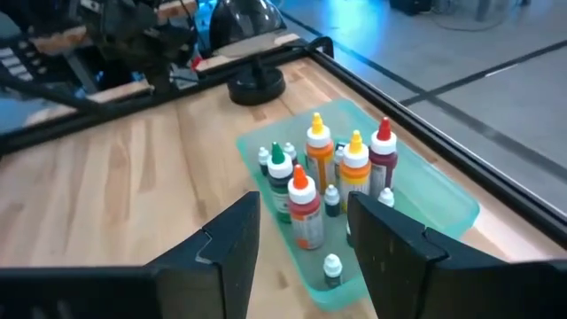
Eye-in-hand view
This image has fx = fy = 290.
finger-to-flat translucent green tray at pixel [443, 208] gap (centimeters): 27.6
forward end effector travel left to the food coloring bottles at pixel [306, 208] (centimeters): 15.9
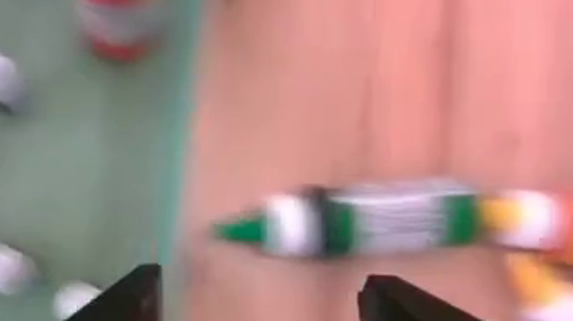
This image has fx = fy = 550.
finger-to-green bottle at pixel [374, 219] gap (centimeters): 14.0
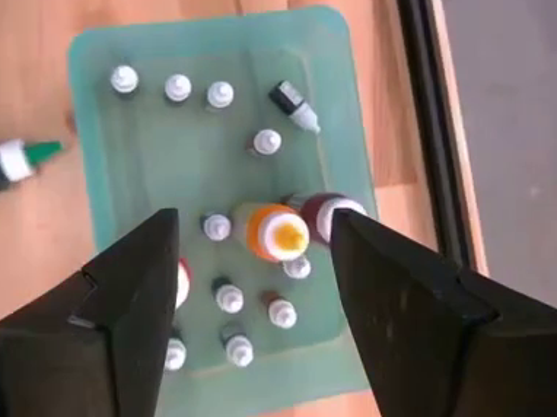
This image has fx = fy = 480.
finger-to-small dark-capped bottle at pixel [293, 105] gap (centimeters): 26.2
